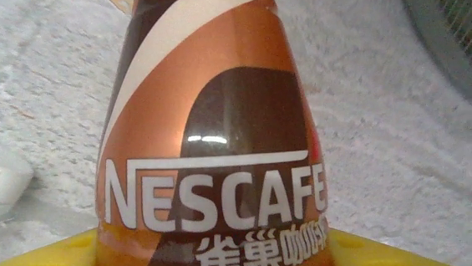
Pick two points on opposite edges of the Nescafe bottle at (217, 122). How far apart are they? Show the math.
True span ≈ 4.8 cm
Edge pixels: (105, 122), (313, 122)
Span in the image = 313 − 105 = 208 px
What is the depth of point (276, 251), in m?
0.063
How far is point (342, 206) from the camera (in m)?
0.150
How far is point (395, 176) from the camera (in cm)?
15.1
